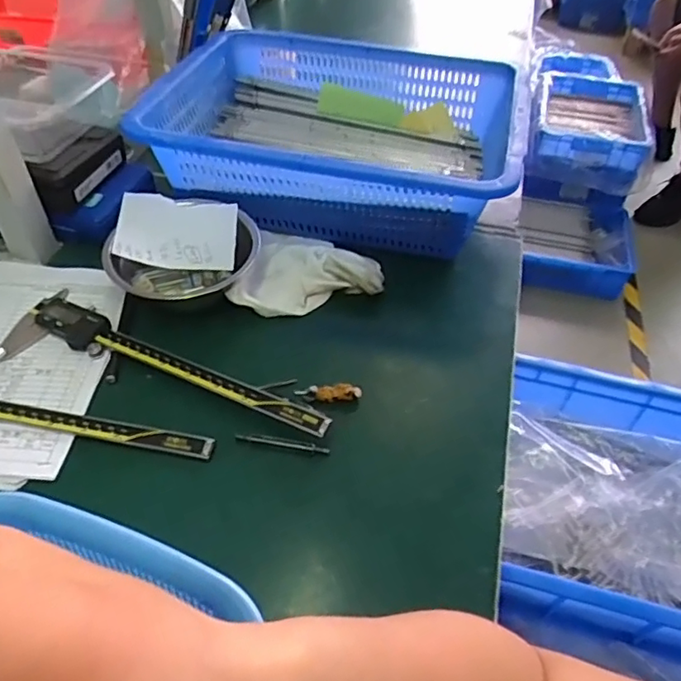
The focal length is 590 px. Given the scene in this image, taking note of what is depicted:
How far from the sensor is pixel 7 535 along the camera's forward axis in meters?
0.14

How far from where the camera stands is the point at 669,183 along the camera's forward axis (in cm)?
155.0

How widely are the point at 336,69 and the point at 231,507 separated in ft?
1.60

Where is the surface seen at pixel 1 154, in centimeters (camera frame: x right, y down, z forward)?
(-27.1, -14.9, 47.2)

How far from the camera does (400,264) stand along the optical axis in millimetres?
543

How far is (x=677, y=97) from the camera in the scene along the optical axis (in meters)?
1.44

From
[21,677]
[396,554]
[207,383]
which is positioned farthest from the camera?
[207,383]

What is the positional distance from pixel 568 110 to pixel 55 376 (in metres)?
1.53

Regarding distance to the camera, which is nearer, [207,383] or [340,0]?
[207,383]

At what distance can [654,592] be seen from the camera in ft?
2.13

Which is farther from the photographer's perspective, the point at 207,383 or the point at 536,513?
the point at 536,513

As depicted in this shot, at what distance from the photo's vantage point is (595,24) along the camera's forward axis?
206.6 centimetres

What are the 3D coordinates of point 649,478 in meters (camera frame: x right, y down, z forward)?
(0.364, 0.162, 0.695)

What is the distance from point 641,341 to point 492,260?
1.01 meters

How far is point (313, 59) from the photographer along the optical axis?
2.144ft

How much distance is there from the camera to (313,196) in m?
0.53

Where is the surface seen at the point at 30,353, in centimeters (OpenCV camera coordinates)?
(-24.9, 1.0, 47.3)

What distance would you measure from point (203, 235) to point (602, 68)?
162.2 centimetres

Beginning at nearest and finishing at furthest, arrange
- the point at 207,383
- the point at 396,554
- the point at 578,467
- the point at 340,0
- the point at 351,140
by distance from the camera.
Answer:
1. the point at 396,554
2. the point at 207,383
3. the point at 351,140
4. the point at 578,467
5. the point at 340,0

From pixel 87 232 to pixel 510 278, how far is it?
391 millimetres

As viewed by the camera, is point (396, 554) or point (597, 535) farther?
point (597, 535)

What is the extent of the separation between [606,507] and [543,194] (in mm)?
1025

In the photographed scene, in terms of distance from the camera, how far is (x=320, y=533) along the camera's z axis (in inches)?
15.98
